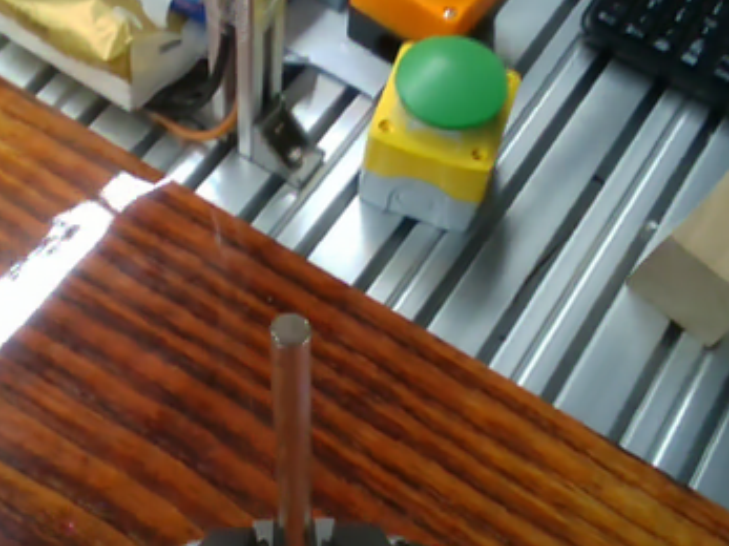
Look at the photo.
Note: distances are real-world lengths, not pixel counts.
| est. distance point x=244, y=271 to point x=633, y=337 | 22cm |
| point x=11, y=288 to point x=513, y=34 straight line | 36cm |
| can see the metal pole | Yes |
